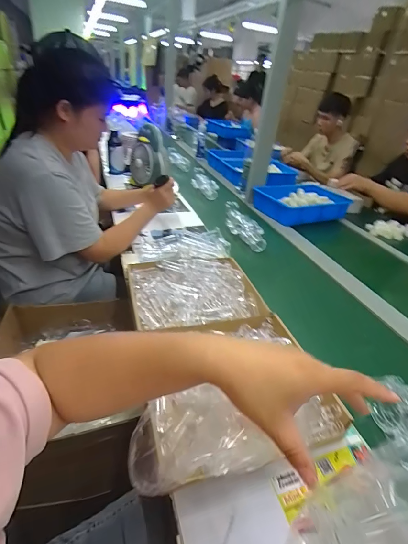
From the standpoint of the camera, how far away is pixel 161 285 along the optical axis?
75.6 centimetres

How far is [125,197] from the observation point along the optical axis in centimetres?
122.9

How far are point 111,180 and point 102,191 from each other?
0.525 meters

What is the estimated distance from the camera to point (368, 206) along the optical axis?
1804mm

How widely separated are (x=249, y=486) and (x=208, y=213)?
1290mm

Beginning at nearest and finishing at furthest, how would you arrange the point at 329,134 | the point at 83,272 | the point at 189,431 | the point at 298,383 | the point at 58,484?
1. the point at 298,383
2. the point at 189,431
3. the point at 58,484
4. the point at 83,272
5. the point at 329,134

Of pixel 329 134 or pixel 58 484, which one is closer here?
pixel 58 484

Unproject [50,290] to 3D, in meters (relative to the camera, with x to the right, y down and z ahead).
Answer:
(-0.473, 0.057, 0.952)

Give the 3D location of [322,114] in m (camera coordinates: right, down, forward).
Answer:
(0.762, -1.009, 1.965)

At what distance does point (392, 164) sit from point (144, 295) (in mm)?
1704

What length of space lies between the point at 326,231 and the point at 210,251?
74.7 cm

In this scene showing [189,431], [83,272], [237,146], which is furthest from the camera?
[237,146]

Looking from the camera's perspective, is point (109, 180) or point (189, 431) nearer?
point (189, 431)

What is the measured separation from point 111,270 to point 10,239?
0.365 meters

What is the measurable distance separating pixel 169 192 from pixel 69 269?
405mm

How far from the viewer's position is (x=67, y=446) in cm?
59.4

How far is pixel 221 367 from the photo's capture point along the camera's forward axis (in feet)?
0.848

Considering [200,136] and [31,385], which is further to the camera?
[200,136]

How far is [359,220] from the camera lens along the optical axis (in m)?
1.782

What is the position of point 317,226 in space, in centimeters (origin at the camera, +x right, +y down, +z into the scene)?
(52.6, -21.0, 141.8)

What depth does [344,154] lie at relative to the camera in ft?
6.910

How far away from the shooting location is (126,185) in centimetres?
158.4

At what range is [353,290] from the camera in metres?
1.036
